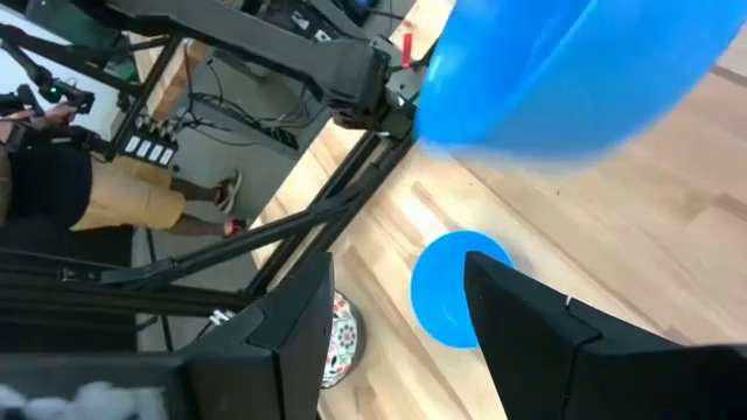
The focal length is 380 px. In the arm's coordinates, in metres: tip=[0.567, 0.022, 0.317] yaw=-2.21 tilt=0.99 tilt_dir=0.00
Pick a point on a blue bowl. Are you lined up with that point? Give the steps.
Blue bowl: pixel (437, 285)
Going straight down, the gripper lands at: (630, 331)
Offset right in the image ≈ -0.173 m
Offset up in the image ≈ 0.057 m
Image right, in the arm's axes = (cos(yaw), sin(yaw)) = (cos(-2.21), sin(-2.21)) = (-0.597, -0.803)
Image up, in the arm's axes = (-sin(yaw), cos(yaw)) = (0.803, -0.597)
Move = offset right * image right + offset up * image up = -0.173 * (-0.597, -0.803) + 0.057 * (0.803, -0.597) = (0.149, 0.105) m
Target = tip + move = (0.567, 0.022) + (0.149, 0.105) = (0.716, 0.127) m
Length of the move = sqrt(0.149^2 + 0.105^2) = 0.182 m
Lined up (within 0.02 m)? 0.182 >= 0.02, so no
